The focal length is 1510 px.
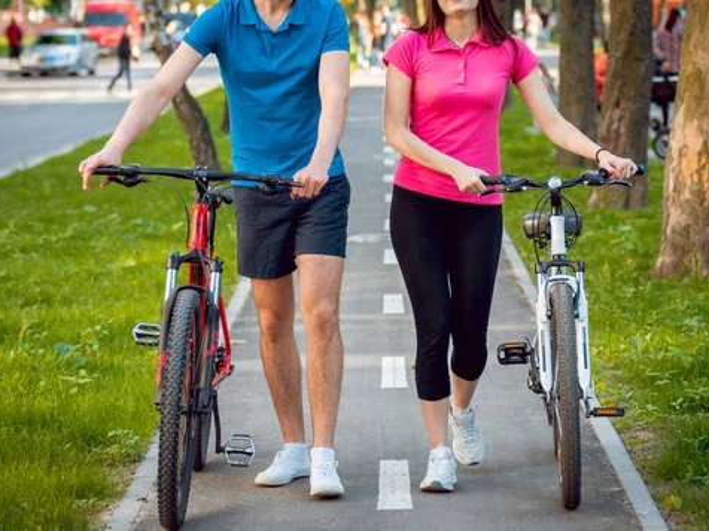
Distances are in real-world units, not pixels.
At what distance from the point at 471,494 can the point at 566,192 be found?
37.2ft

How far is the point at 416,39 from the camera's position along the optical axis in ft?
18.5

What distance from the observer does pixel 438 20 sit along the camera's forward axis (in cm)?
564

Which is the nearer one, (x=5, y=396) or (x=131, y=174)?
(x=131, y=174)

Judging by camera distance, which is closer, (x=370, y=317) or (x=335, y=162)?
(x=335, y=162)

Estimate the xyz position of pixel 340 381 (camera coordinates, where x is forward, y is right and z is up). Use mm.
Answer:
(5744, -54, -441)

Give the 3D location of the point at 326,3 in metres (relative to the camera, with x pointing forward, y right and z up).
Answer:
(5.45, -0.10, 0.94)

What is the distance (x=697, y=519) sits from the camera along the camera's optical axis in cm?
515

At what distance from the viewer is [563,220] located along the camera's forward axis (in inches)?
218

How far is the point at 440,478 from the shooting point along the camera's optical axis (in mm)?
5679

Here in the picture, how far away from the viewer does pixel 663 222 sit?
10536mm

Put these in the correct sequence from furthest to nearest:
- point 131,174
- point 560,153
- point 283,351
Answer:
point 560,153, point 283,351, point 131,174

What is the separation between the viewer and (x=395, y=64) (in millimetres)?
5580

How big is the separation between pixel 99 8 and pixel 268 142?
63.6 m

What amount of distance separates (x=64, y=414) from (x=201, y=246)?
1713mm

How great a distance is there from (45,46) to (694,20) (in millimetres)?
43009

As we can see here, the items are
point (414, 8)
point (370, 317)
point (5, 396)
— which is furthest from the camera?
point (414, 8)

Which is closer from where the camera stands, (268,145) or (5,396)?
(268,145)

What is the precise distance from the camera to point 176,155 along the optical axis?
22297mm

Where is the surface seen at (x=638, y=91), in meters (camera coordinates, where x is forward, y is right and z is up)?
(14.81, 2.78, 1.71)

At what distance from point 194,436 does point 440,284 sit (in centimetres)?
112

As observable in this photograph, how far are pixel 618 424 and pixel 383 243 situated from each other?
6790 mm

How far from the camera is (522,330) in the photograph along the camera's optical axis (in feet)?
30.3
